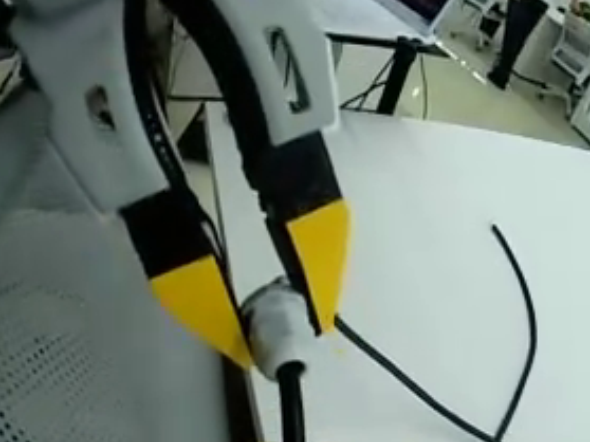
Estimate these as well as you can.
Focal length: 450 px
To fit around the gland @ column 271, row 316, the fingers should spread 0.8 in.
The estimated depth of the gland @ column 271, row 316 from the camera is 5.6 in.
